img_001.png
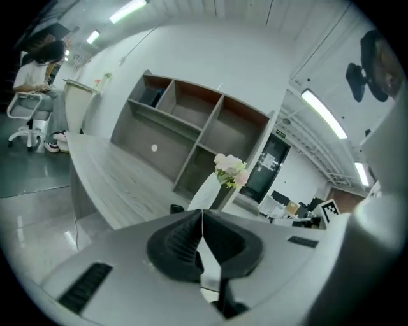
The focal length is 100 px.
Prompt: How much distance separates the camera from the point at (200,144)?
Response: 0.427 m

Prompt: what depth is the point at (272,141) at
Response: 2.862 m

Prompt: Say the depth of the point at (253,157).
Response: 0.391 m

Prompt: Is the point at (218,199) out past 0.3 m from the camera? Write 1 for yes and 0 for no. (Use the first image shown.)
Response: 1

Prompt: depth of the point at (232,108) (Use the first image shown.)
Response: 0.469 m

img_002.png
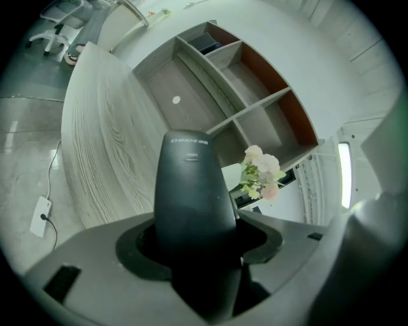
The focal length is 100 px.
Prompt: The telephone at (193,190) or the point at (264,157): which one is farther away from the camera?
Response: the point at (264,157)

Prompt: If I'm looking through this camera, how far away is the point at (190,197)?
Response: 0.081 m

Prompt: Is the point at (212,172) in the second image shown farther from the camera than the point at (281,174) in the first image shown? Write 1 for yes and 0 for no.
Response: 0

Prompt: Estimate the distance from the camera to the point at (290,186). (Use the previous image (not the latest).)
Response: 2.730 m

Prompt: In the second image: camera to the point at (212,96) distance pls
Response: 0.411 m

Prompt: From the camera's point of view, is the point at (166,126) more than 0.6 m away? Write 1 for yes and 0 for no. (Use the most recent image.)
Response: 0

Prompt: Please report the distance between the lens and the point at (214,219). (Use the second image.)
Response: 0.075 m

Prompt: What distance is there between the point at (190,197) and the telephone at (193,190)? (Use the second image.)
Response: 0.006 m

